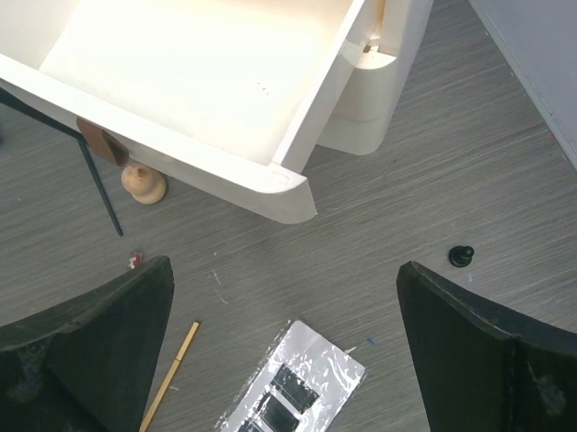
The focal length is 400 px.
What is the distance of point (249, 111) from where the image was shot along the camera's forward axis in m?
0.278

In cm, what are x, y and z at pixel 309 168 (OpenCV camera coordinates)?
(2.3, -5.1, 43.1)

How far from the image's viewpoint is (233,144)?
274mm

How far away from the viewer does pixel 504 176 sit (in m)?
0.405

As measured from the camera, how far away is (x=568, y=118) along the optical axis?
1.353 ft

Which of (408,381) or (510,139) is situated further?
(510,139)

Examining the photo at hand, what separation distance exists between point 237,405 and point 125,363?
0.984ft

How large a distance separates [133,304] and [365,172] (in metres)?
0.343

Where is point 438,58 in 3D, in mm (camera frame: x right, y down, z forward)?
(171, -180, 452)

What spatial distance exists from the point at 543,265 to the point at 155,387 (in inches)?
15.50

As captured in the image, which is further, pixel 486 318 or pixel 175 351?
pixel 175 351

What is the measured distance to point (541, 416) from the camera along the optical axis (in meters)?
0.064

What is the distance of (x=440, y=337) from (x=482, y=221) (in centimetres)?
32.7

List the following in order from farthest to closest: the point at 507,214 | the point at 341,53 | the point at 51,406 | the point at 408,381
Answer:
the point at 507,214, the point at 408,381, the point at 341,53, the point at 51,406

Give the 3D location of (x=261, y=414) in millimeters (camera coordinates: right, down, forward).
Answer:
(-25, 185, 367)

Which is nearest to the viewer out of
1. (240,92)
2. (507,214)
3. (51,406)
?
(51,406)

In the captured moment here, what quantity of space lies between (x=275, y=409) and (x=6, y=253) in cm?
34.6

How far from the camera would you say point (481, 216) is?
396 mm

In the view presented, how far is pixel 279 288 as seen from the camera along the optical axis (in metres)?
0.400

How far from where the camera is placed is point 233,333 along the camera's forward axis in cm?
39.2

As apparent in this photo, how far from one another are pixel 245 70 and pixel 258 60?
0.039ft

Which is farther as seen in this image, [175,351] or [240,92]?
[175,351]

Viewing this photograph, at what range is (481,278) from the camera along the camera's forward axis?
1.243 feet
